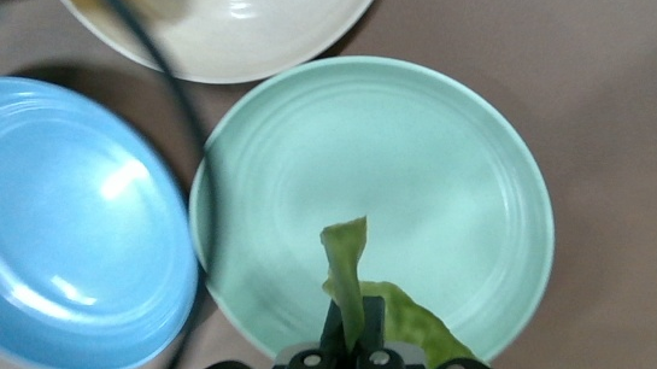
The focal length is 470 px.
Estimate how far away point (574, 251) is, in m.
0.263
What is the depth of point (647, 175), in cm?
24.6
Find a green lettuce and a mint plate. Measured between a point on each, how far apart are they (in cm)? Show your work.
Green lettuce: pixel (347, 263), depth ≈ 15.5 cm
Mint plate: pixel (398, 170), depth ≈ 25.3 cm
Gap in the image plane ≈ 3.2 cm
Depth gap = 25.3 − 15.5 = 9.8 cm
Total distance = √(gap in the image plane² + depth gap²) = √(3.2² + 9.8²) = 10.3 cm
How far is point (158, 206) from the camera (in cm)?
28.6
